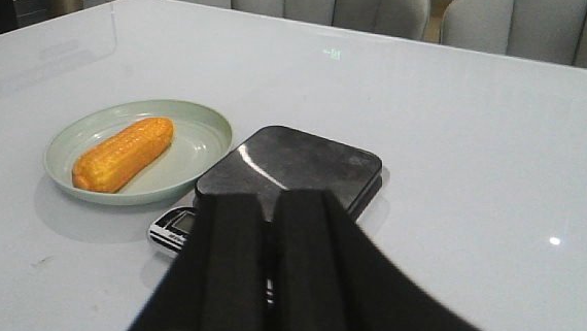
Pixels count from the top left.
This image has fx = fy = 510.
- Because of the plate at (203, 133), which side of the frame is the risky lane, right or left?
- left
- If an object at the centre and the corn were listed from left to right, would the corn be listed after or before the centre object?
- before
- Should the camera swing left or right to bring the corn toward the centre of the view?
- left
